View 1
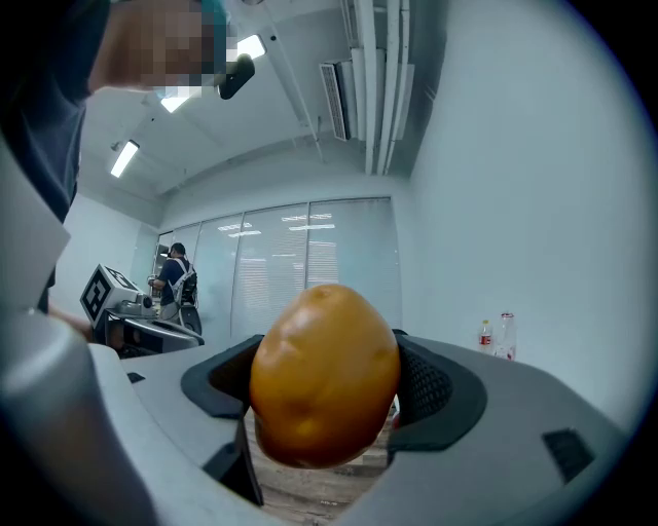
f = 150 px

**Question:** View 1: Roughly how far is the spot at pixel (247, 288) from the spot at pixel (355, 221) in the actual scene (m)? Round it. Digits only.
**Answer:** 1.8

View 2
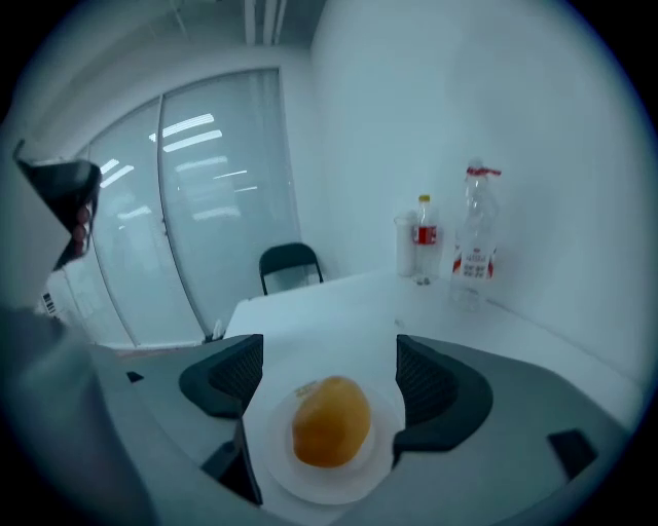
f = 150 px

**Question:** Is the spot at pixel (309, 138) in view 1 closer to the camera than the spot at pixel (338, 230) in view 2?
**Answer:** No

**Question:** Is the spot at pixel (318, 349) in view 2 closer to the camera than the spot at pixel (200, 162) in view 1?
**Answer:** Yes

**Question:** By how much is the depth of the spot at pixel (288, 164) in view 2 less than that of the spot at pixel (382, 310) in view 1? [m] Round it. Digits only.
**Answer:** 0.5

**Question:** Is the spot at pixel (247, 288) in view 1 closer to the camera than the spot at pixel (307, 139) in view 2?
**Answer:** No

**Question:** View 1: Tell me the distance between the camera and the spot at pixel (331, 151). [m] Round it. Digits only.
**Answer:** 2.3

